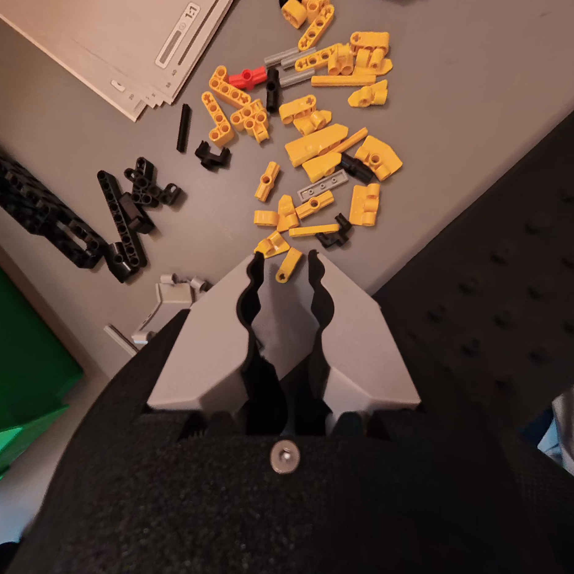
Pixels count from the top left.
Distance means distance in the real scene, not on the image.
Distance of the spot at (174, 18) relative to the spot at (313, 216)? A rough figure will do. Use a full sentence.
The spot at (174, 18) lies at a distance from the spot at (313, 216) of about 7 in.

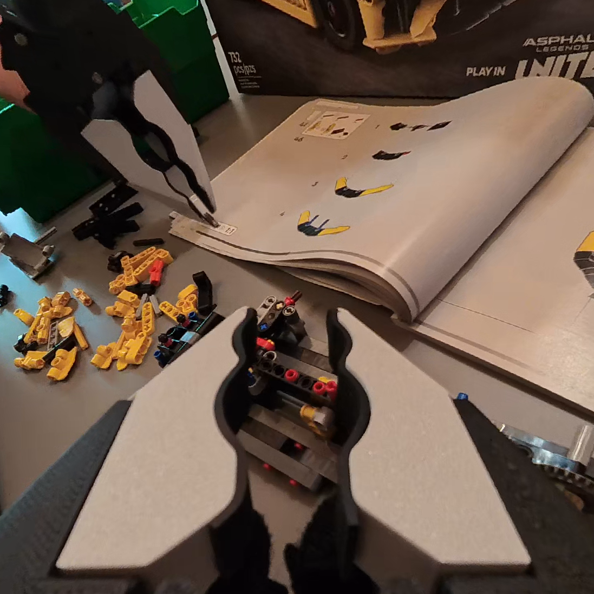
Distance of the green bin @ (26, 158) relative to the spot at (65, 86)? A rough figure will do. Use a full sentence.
The green bin @ (26, 158) lies at a distance from the spot at (65, 86) of about 8 in.

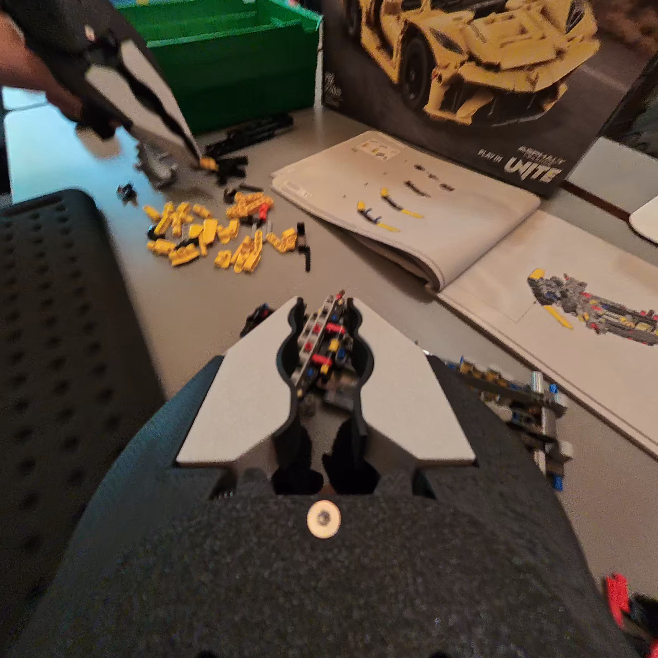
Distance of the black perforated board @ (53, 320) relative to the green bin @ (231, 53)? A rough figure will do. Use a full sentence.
The black perforated board @ (53, 320) lies at a distance from the green bin @ (231, 53) of about 15 in.

